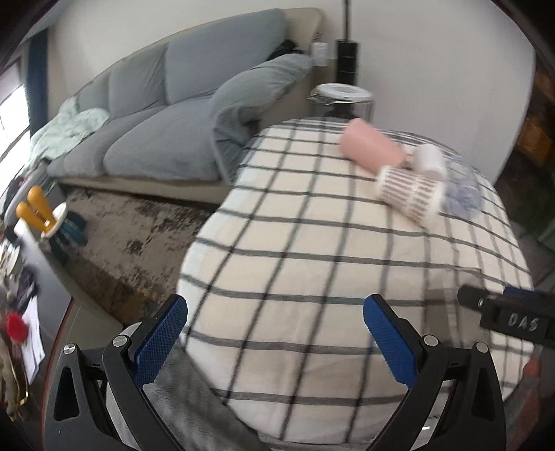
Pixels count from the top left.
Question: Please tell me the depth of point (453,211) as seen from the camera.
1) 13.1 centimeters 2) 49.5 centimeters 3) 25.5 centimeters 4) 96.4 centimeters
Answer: 3)

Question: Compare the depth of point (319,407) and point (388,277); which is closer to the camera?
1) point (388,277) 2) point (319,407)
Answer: 2)

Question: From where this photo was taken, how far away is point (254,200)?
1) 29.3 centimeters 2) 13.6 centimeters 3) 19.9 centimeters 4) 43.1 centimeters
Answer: 1)

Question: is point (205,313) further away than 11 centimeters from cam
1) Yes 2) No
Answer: 1)

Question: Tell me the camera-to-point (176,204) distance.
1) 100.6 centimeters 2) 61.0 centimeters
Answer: 1)

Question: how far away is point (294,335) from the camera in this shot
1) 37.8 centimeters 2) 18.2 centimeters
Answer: 2)

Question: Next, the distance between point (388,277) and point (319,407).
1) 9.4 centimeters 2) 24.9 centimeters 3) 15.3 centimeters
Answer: 3)

